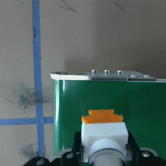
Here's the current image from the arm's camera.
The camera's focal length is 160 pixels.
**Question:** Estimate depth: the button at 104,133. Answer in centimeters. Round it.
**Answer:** 12 cm

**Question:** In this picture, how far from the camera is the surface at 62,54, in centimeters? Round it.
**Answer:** 23 cm

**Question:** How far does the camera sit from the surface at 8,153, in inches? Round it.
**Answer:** 10 in

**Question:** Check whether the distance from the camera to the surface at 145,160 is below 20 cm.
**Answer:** Yes

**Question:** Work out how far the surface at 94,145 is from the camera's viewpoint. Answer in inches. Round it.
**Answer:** 5 in

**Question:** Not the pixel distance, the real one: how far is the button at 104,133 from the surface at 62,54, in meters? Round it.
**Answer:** 0.14 m

